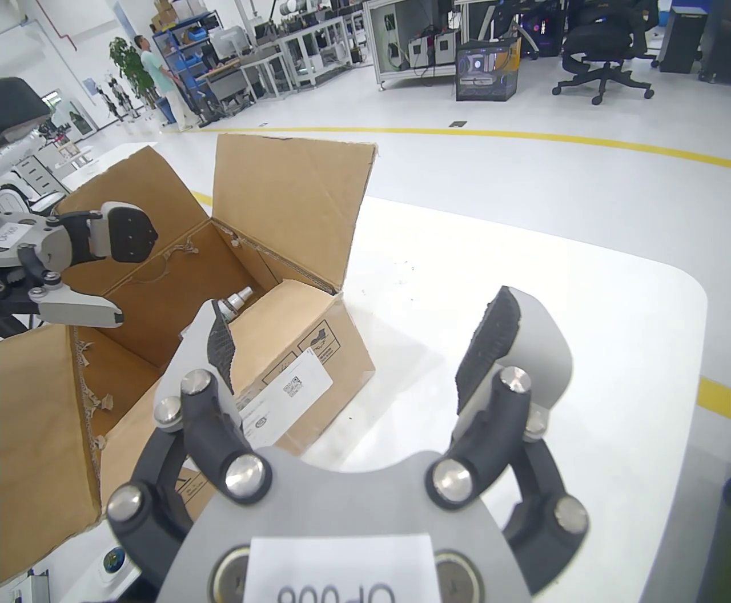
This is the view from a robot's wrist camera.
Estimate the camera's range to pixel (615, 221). Roughly 45.0 in
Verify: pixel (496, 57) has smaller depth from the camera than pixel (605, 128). No
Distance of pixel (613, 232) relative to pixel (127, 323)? Roughly 66.8 in
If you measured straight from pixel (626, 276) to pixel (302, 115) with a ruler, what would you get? Roughly 157.9 in
